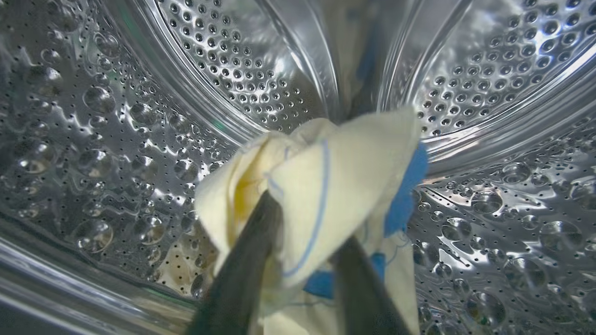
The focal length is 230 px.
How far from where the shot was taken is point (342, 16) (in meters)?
0.211

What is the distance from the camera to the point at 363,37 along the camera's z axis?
0.219 m

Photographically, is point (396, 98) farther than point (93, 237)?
Yes

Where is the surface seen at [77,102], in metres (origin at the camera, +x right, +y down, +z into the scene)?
(-0.183, -0.049, 0.181)

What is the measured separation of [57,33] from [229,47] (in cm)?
14.7

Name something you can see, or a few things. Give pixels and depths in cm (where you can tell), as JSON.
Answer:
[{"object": "cream-and-blue garment", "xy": [354, 163]}, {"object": "steel drum", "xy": [233, 70], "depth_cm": 27.1}]

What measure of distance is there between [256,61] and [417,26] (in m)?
0.167

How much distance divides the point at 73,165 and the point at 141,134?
6.4 centimetres

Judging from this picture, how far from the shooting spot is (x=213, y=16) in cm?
23.9

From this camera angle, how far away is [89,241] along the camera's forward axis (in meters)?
0.163

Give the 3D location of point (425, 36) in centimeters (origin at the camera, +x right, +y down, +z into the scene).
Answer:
(12.1, -11.9, 21.3)

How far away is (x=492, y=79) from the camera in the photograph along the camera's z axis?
22.9 centimetres

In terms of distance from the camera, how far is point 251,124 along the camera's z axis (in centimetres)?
31.1

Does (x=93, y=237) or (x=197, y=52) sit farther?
(x=197, y=52)

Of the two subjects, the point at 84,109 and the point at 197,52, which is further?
the point at 197,52

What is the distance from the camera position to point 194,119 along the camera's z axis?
0.279 meters

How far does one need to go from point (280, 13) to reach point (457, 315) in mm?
311

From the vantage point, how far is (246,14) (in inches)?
9.09
